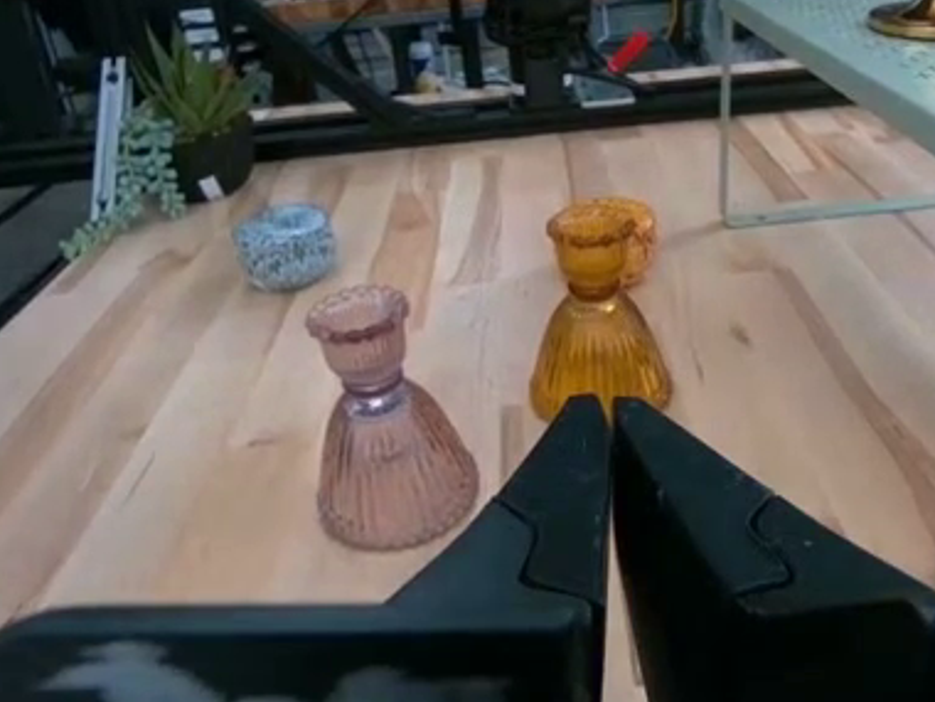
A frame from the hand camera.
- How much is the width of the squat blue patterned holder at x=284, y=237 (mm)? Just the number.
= 63
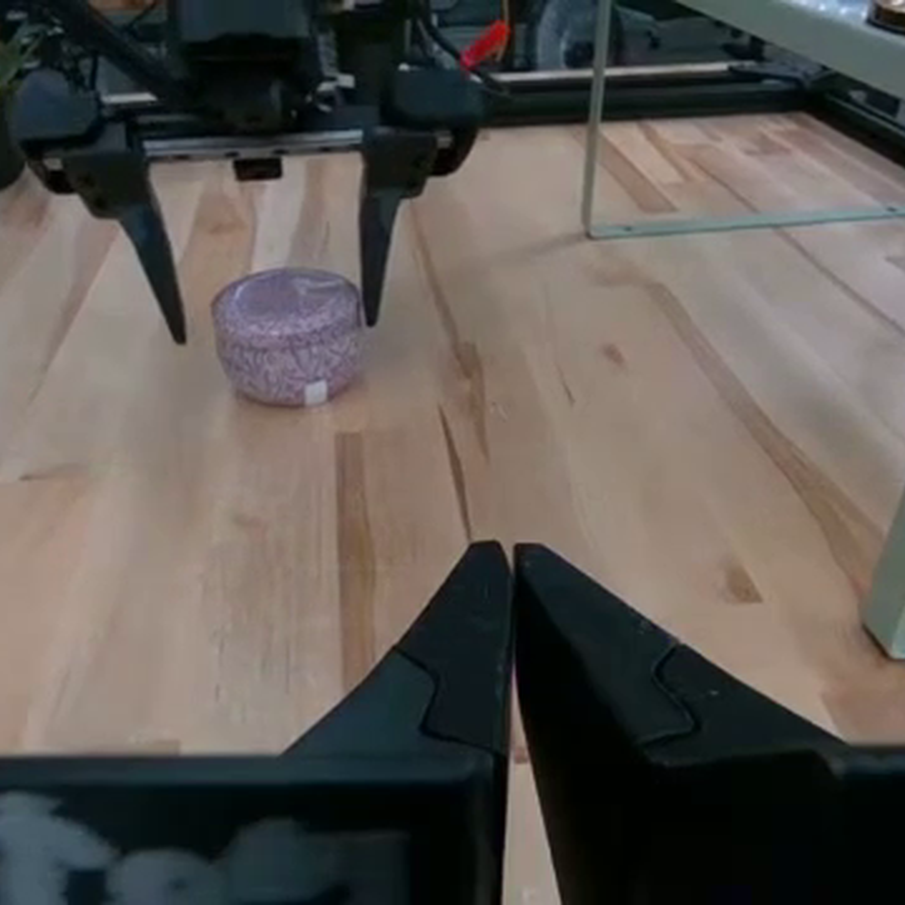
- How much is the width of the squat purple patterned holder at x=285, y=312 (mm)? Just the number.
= 58
